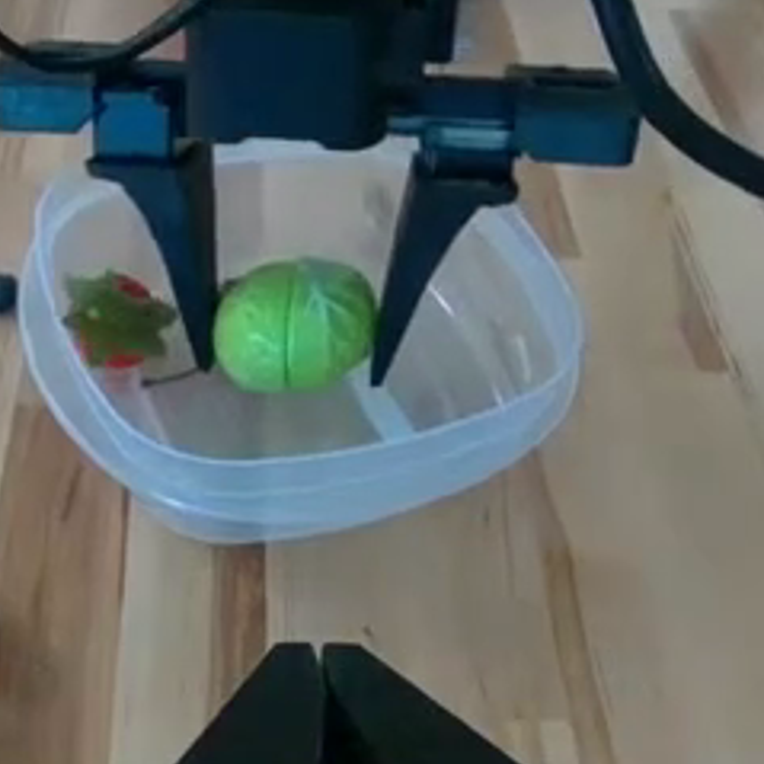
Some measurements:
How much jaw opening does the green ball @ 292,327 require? The green ball @ 292,327 measures 0.05 m across.
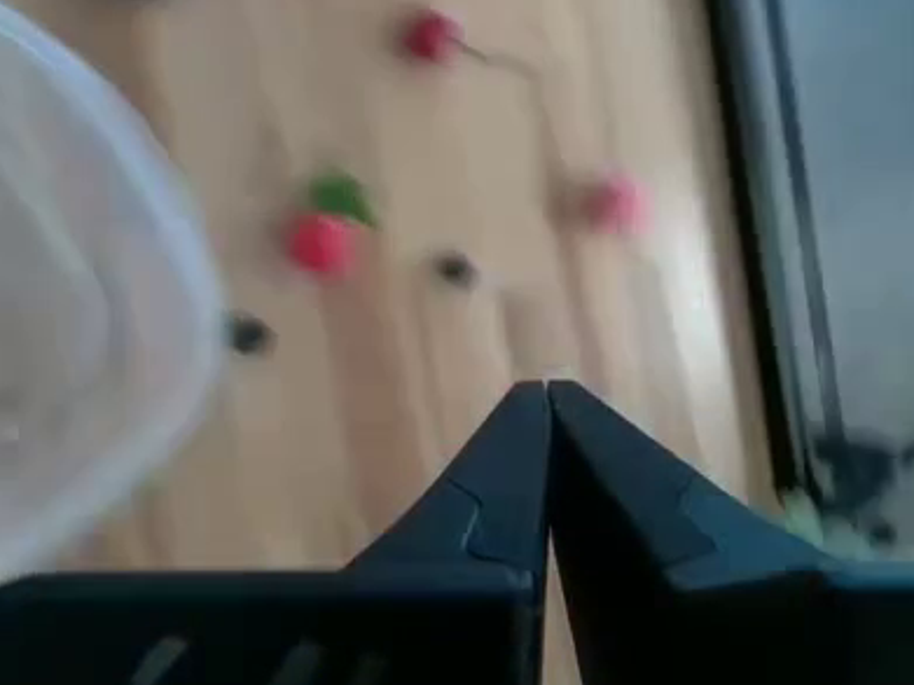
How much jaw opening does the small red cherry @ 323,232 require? The small red cherry @ 323,232 measures 0.03 m across.
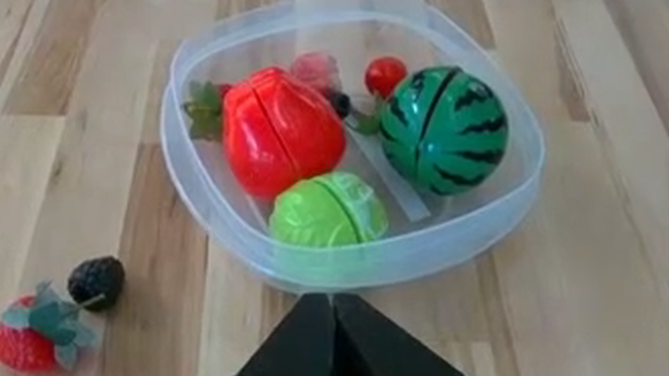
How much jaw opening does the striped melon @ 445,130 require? The striped melon @ 445,130 measures 0.06 m across.
